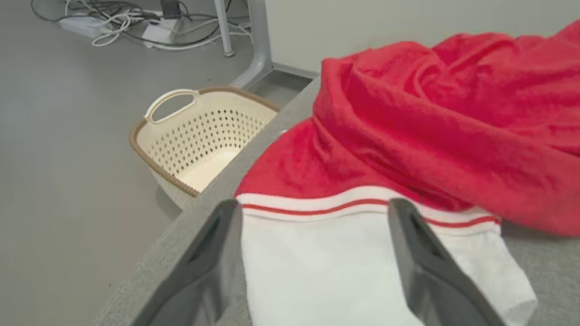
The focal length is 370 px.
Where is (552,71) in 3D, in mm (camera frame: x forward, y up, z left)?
(219, 58, -165)

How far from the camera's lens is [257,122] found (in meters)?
0.731

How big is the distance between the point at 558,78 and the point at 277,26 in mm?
747

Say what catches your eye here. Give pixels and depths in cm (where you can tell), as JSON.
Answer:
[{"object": "power strip", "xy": [161, 31], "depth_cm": 128.3}, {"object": "garment", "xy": [481, 121]}]

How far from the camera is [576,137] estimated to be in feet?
0.634

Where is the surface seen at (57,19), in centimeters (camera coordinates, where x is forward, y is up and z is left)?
(147.0, 53.9, 87.3)

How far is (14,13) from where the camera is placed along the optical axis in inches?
61.14

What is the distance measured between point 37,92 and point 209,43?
51.2 cm

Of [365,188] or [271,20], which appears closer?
[365,188]

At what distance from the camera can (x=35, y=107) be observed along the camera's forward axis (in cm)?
103.9

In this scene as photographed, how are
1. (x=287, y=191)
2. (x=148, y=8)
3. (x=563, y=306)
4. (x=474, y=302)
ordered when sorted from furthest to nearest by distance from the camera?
(x=148, y=8) > (x=287, y=191) > (x=563, y=306) > (x=474, y=302)

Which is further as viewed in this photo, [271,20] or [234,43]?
[234,43]

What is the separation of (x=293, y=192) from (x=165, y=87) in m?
0.949

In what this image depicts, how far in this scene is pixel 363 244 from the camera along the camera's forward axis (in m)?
0.183

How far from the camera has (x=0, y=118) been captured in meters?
1.013

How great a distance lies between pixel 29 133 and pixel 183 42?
538 mm

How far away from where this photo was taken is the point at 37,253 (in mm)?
686

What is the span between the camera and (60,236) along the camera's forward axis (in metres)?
0.708
